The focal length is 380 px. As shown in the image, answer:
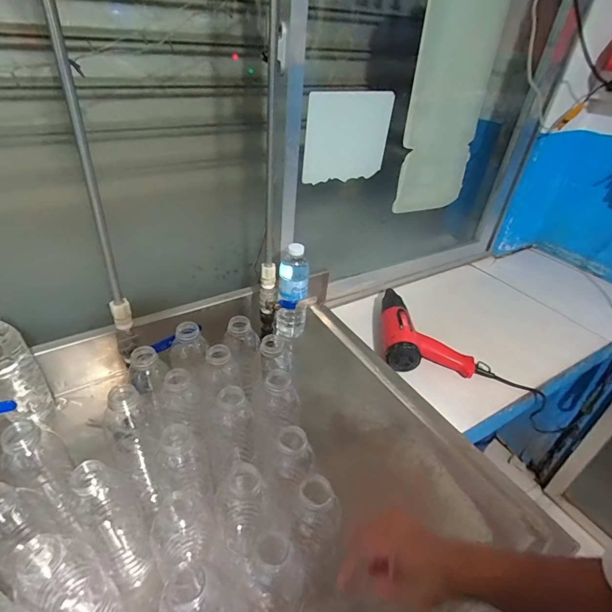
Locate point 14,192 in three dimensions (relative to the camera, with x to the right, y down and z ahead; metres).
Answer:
(-0.568, -0.222, 0.705)

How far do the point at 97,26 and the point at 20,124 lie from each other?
22.5 centimetres

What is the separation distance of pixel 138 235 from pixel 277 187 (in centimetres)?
28.1

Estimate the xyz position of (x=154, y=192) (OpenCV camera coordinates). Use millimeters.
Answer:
(-353, -266, 856)

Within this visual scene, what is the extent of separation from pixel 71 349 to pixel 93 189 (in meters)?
0.306

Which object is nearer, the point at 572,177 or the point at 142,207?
the point at 142,207

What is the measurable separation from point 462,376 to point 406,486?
318 mm

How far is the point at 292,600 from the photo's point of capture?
45.1 cm

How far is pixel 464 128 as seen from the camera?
2.856 feet

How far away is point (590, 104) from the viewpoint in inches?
40.72

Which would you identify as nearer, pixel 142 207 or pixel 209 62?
pixel 209 62

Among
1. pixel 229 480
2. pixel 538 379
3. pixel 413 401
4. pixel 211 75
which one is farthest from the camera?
pixel 538 379

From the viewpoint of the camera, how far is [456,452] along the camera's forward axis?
626 mm

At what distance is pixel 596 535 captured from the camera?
1.438m

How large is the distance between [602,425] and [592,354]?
61.6cm

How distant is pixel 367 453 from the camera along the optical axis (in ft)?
2.018

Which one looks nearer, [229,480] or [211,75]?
[229,480]

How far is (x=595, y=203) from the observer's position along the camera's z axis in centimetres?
116.2

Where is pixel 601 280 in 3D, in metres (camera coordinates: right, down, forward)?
(0.920, -0.082, 1.204)

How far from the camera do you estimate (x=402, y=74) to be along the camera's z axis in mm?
949

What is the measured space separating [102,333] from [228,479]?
1.119 feet

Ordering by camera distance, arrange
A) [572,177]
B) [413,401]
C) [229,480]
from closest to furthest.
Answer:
1. [229,480]
2. [413,401]
3. [572,177]

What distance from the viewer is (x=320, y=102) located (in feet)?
2.204
